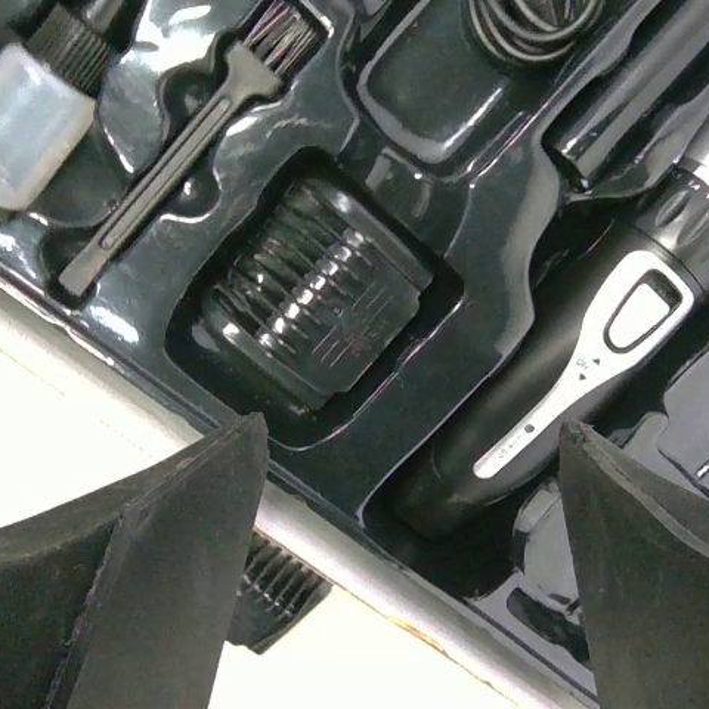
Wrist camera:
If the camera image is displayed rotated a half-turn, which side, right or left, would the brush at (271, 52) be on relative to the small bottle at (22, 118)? left
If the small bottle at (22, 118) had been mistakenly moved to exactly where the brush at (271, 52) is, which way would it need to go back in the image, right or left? left
